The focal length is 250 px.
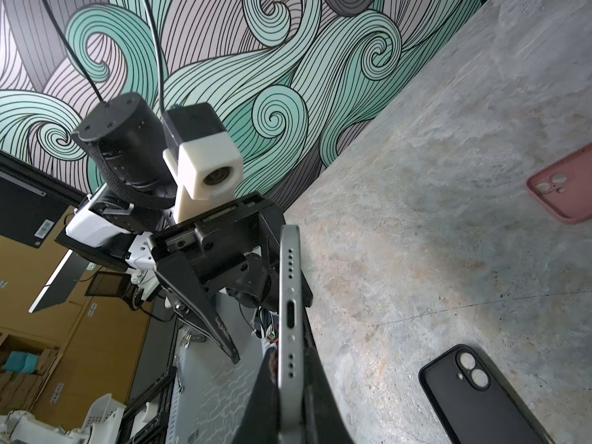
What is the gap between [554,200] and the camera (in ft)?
1.021

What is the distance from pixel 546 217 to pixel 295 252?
375 mm

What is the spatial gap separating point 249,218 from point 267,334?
0.386 m

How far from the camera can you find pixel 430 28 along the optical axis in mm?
622

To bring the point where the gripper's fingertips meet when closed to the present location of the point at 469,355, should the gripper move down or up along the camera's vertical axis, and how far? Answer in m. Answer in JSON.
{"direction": "down", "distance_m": 0.097}

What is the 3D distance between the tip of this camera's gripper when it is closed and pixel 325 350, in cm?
38.0

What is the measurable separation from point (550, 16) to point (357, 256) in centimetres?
51.7

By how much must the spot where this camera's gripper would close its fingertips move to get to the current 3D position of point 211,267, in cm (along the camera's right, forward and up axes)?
(-7.2, 12.8, 1.1)

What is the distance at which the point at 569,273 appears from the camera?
274 mm

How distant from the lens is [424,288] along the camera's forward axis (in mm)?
371

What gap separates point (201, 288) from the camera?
0.169 meters

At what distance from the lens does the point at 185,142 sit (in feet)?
0.449

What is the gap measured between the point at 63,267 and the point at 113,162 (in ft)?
2.619

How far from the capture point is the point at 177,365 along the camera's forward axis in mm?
764

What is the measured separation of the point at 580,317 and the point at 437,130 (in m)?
0.352

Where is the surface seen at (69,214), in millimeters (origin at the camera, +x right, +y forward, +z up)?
(-691, 744, 22)

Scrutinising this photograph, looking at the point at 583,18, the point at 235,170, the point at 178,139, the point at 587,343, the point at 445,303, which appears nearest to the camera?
the point at 178,139

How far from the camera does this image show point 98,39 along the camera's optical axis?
49.0 cm

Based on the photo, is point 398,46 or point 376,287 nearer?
point 376,287

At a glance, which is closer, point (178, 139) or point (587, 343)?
point (178, 139)

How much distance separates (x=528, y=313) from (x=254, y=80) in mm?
634

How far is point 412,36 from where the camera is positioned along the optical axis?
2.045 feet

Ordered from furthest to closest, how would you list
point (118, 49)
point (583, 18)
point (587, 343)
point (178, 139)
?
point (118, 49)
point (583, 18)
point (587, 343)
point (178, 139)

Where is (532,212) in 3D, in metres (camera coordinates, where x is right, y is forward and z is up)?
(0.300, 0.323, 0.012)

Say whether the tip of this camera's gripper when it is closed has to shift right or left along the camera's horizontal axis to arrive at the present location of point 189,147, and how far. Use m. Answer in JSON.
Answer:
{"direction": "left", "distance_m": 0.056}

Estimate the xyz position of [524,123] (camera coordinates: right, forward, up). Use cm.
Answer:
(34.5, 38.4, 14.1)

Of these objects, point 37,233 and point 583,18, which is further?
point 37,233
